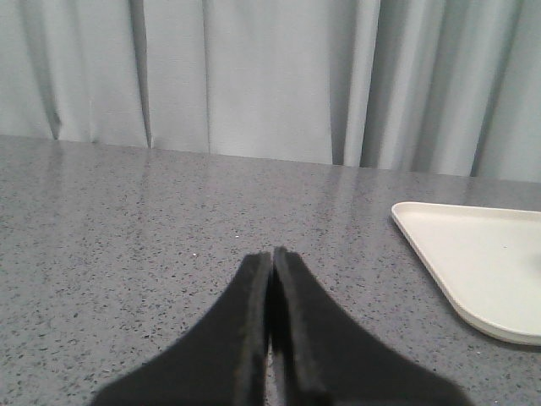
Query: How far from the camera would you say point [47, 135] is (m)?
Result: 0.630 m
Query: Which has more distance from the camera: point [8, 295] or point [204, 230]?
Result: point [204, 230]
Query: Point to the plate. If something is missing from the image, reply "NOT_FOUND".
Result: [473, 262]
